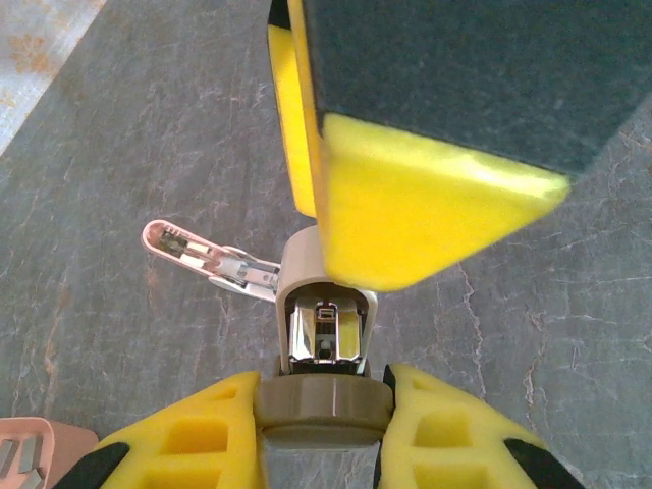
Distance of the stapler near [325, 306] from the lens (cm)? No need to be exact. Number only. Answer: 8
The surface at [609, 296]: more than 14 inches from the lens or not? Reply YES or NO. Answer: NO.
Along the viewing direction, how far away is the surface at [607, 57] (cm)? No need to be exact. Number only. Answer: 4
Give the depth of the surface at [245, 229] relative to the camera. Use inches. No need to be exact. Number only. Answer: 13
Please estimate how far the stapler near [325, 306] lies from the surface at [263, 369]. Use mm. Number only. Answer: 204
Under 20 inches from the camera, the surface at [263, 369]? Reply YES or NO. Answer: YES.
